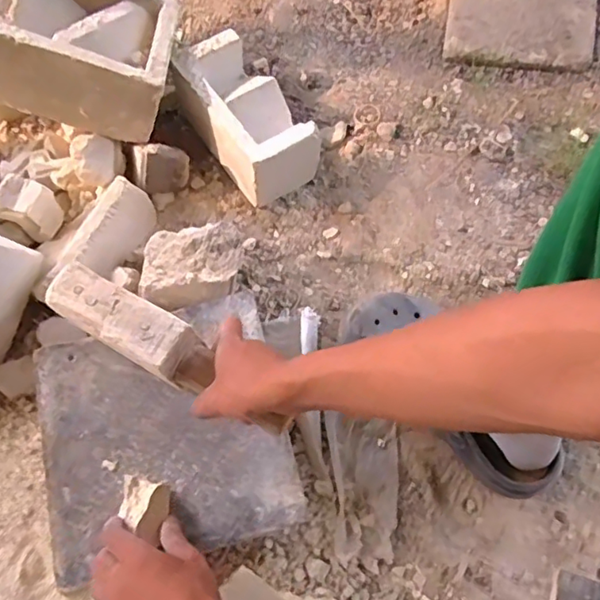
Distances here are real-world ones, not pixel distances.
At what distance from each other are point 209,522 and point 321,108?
0.558 meters

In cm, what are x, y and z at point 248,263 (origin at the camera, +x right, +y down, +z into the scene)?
(-6.6, -4.7, 72.7)

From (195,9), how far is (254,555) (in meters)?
0.760

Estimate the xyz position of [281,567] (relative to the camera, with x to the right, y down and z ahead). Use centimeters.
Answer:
(-1.8, 26.2, 56.1)

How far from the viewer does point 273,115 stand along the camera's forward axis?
2.356ft

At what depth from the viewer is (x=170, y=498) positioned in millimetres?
538

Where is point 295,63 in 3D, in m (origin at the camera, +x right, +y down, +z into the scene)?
(-0.006, -0.343, 0.832)

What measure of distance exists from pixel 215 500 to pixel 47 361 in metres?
0.234

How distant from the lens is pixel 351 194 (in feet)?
2.509

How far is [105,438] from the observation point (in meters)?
0.577

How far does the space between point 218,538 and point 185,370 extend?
16.4 centimetres

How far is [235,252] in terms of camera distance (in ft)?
2.068

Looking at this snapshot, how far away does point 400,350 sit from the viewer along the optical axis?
34.5 cm

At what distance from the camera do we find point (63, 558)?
1.759ft

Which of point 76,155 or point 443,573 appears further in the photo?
point 76,155

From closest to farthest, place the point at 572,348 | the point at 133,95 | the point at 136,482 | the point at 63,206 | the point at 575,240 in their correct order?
the point at 572,348 < the point at 575,240 < the point at 136,482 < the point at 133,95 < the point at 63,206

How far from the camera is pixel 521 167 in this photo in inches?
30.16

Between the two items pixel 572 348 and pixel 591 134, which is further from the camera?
pixel 591 134

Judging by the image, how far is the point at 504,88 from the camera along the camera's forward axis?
79.6cm

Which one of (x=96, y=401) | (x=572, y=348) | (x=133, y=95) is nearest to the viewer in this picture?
(x=572, y=348)

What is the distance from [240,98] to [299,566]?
0.537 m

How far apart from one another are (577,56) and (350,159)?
0.338 meters
